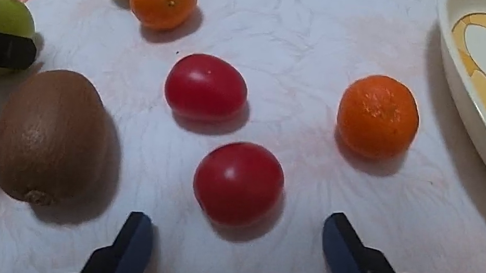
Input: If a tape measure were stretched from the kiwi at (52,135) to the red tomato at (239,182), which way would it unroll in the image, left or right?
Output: right
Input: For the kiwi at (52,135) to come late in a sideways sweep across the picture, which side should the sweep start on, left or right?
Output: right
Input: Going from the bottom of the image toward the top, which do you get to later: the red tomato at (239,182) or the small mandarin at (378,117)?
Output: the small mandarin
